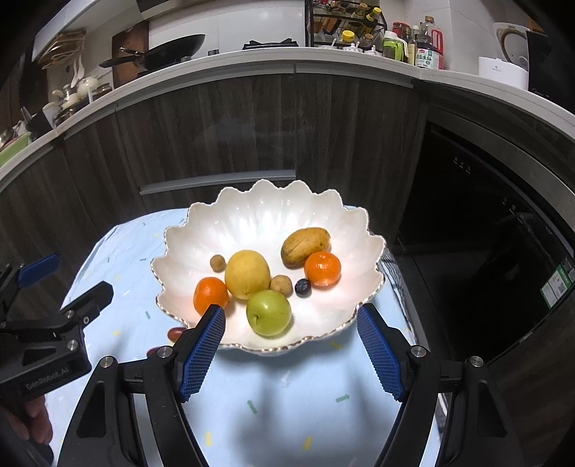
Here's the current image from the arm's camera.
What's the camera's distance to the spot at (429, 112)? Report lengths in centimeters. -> 46.7 centimeters.
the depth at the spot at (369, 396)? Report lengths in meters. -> 0.178 meters.
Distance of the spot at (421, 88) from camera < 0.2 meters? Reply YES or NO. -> NO.
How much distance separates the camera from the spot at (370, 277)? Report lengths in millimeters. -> 233 millimeters.
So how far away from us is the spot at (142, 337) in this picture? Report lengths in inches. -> 8.9 inches.
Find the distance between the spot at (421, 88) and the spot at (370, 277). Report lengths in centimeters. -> 64.5 centimeters.
